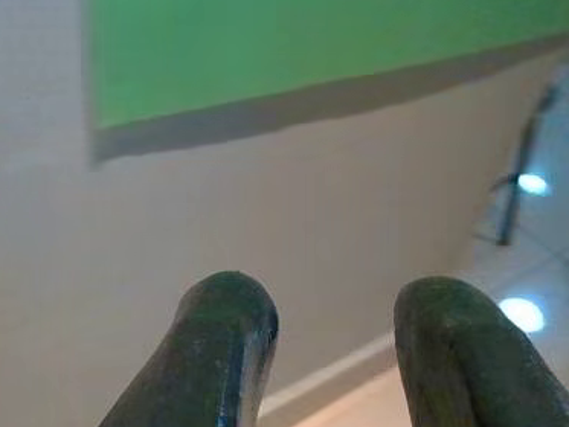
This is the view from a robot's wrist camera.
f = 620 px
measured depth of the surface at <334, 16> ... 46cm
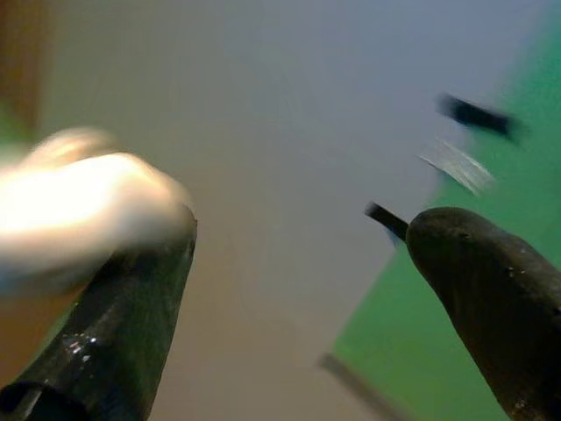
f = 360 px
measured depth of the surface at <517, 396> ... 6cm
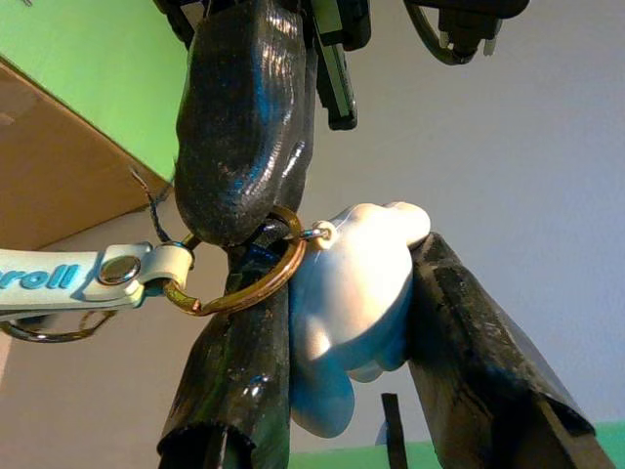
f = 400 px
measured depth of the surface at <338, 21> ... 12cm
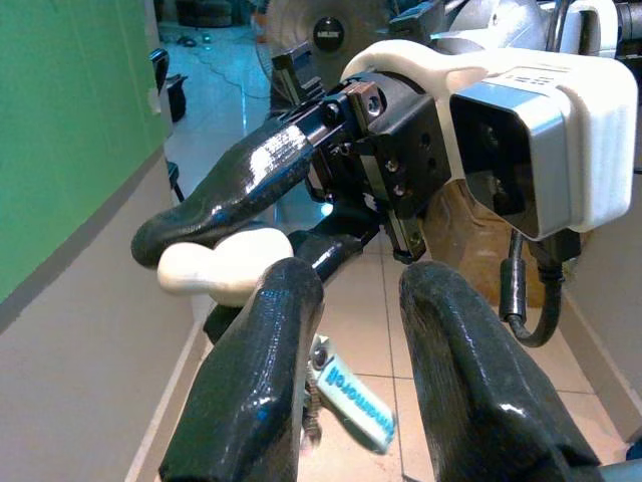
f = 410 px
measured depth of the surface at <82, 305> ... 58cm
